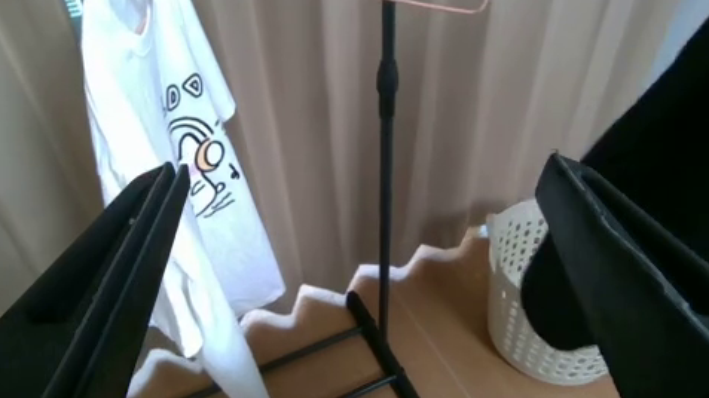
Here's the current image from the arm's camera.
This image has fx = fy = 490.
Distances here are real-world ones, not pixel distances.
| measured distance pixel <408, 294> to pixel <338, 34> | 33.1 inches |
| pixel <366, 360> depth estimate | 51.3 inches |
| Euclidean pixel <434, 275>–pixel <366, 360> | 14.3 inches |
| distance from camera to pixel <338, 34> | 35.6 inches |
